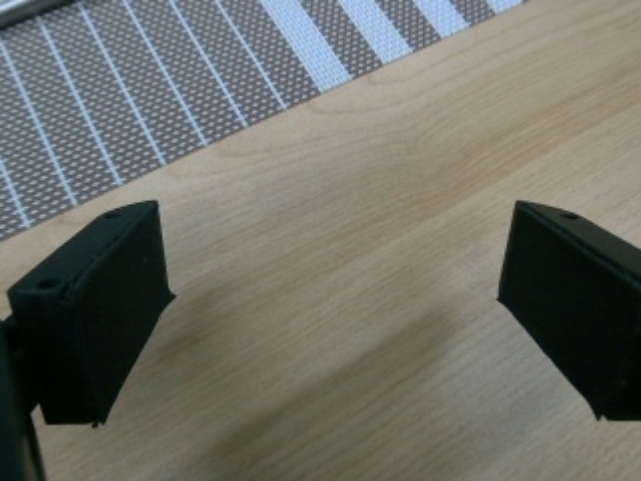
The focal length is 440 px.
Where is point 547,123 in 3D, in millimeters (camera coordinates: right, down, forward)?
(70, -36, 135)

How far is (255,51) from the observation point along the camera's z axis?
132 millimetres

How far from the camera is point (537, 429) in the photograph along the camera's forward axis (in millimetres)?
107

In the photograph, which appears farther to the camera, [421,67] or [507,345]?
[421,67]

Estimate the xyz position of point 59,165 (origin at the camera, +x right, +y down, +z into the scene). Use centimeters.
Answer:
(-7.1, -2.0, 11.5)

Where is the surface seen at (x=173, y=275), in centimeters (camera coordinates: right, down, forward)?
(-3.8, 0.9, 11.0)

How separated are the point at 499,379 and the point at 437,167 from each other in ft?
0.196

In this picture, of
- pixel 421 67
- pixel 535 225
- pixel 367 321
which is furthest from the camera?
pixel 421 67

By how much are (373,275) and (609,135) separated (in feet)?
0.292

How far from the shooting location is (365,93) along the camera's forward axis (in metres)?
0.131

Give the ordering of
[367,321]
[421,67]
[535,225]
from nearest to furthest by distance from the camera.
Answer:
[535,225] < [367,321] < [421,67]

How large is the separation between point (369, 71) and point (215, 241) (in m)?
0.071

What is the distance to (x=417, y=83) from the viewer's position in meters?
0.134

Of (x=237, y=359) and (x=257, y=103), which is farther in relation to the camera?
(x=257, y=103)

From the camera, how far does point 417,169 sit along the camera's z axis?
126 mm

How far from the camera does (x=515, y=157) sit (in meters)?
0.130

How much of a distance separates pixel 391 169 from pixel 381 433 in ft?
0.229

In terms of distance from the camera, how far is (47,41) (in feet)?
0.413

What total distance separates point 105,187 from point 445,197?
94 mm

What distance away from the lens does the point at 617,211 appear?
12.8cm

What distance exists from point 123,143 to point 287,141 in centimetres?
4.6

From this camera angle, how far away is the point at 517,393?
0.110 meters

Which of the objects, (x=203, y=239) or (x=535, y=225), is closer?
(x=535, y=225)
